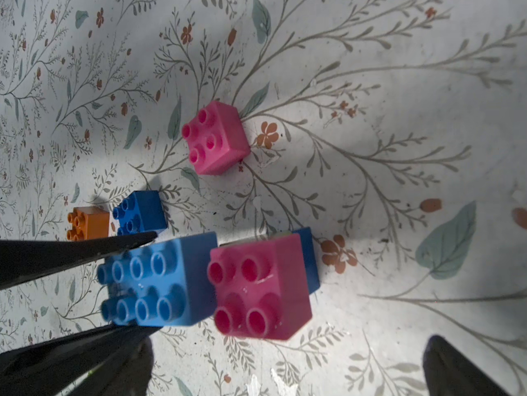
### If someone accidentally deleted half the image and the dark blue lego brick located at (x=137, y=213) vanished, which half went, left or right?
left

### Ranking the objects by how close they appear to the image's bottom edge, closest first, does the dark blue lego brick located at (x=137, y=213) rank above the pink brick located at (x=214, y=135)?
yes

